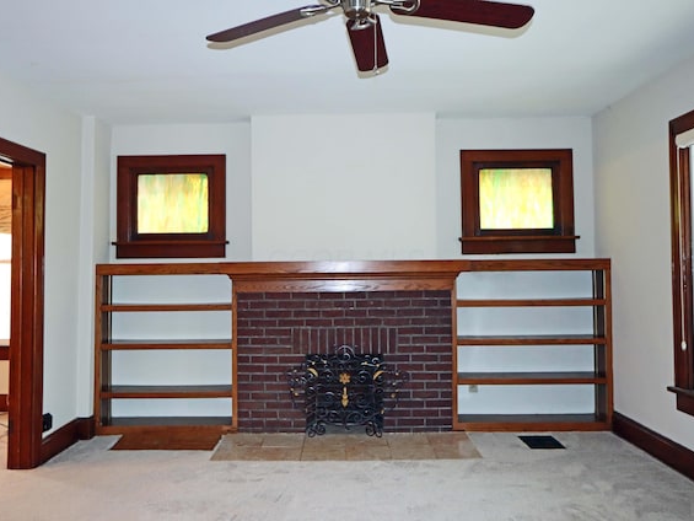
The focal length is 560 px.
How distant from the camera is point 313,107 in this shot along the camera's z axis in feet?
13.8

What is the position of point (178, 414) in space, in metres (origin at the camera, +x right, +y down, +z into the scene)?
(-1.41, 1.29, 4.66)

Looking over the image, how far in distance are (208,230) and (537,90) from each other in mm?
2770

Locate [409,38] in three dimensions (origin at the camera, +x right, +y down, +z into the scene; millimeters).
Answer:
(335, -1184, 2976)

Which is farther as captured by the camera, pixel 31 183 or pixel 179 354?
pixel 179 354

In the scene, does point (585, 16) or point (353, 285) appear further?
point (353, 285)

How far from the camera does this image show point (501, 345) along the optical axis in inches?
173

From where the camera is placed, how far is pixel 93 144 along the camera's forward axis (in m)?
4.38

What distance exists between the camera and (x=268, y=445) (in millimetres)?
4049

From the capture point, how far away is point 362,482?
337 centimetres

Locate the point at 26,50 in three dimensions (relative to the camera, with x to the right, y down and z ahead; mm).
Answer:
(-1763, -1152, 3059)

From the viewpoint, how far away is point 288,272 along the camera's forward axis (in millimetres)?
4178

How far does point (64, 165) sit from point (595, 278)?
165 inches

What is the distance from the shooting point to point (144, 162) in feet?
15.4

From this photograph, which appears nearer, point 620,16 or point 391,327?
point 620,16

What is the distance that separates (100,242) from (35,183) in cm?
85

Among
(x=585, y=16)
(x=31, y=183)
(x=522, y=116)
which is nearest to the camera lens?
(x=585, y=16)

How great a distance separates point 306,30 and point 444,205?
7.18ft

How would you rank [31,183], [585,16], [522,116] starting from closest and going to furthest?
[585,16]
[31,183]
[522,116]

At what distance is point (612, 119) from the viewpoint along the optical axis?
4.27 metres

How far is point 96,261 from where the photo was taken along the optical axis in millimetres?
4400

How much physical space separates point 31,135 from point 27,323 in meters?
1.24

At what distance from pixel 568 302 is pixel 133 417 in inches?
143
